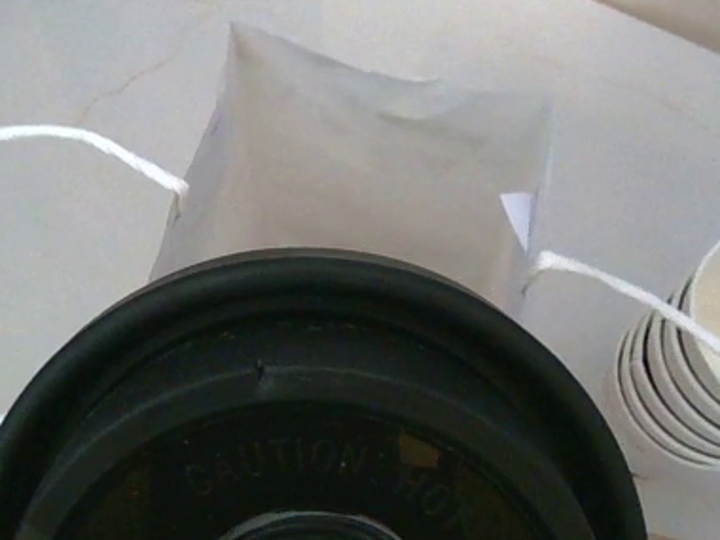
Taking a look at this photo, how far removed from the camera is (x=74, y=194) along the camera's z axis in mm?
535

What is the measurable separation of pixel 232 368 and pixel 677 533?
0.446m

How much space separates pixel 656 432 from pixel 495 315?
0.963 feet

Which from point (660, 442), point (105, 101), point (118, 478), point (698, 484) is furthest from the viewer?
point (105, 101)

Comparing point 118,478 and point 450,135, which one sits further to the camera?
point 450,135

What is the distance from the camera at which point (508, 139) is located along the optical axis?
269 millimetres

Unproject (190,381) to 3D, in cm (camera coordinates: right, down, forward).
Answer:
(-1.7, 1.2, 7.5)

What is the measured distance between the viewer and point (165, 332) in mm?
89

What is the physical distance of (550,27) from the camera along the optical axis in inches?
23.62

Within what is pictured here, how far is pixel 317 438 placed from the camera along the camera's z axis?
7.6 centimetres

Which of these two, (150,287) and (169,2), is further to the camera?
(169,2)

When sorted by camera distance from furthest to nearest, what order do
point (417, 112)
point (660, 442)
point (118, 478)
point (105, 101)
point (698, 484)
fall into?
point (105, 101) → point (698, 484) → point (660, 442) → point (417, 112) → point (118, 478)

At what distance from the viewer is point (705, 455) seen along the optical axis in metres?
0.341

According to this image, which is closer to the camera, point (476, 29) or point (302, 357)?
point (302, 357)

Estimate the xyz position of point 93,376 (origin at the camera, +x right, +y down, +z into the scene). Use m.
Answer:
(-0.033, 0.013, 0.089)

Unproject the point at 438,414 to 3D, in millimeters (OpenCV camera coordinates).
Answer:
(8, 15, 76)

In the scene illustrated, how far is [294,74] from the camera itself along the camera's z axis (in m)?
0.267

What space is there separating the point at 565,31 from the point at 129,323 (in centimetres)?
57.5

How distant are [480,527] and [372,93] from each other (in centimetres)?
20.9

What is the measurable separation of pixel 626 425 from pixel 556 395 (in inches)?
12.12

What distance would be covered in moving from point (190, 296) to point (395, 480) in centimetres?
3.3

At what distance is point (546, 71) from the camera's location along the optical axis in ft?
1.914

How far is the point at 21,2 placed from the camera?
1.996 ft
